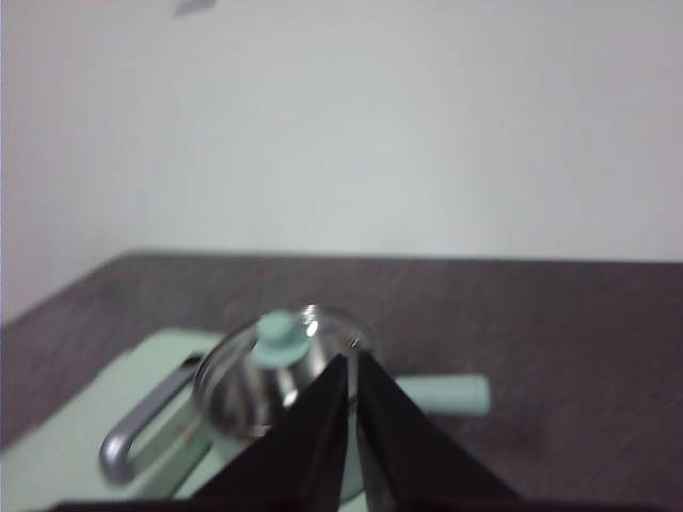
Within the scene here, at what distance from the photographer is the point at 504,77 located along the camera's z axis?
26.42 inches

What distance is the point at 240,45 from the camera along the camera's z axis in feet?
2.55

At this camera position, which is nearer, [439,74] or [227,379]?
[227,379]

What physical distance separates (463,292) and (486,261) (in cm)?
10.2

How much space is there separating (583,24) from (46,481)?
2.492ft

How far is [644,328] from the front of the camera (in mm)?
592

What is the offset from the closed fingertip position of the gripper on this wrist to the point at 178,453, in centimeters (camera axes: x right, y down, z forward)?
(-15.1, 14.5, 30.1)

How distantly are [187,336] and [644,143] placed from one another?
0.64 meters

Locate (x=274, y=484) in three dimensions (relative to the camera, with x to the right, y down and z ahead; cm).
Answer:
(-1.1, 3.3, 6.9)

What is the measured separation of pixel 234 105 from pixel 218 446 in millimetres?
624

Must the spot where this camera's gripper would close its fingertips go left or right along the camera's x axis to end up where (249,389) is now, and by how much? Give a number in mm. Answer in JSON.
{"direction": "left", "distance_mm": 91}

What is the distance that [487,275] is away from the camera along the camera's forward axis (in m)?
0.76

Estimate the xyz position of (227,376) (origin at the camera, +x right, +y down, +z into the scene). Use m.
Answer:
(-0.109, 0.109, 0.430)

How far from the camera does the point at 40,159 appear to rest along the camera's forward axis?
1.04 metres

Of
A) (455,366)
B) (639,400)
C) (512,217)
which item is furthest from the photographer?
(512,217)

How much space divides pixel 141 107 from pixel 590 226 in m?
0.80

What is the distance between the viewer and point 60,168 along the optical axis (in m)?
1.03

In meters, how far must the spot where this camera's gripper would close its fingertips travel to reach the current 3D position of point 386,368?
0.50

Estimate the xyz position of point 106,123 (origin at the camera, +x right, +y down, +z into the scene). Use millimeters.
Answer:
(-468, -253, 929)

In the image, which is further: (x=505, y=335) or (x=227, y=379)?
(x=505, y=335)

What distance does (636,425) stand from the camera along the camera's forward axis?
18.42 inches

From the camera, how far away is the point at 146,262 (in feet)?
3.46

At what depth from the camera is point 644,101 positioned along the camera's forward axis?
62.5 centimetres

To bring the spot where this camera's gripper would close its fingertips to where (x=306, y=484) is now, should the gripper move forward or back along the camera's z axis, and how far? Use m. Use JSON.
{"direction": "back", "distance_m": 0.053}

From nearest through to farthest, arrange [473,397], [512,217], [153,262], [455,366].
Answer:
[473,397], [455,366], [512,217], [153,262]

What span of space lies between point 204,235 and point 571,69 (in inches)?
28.51

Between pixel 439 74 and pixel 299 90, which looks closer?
pixel 439 74
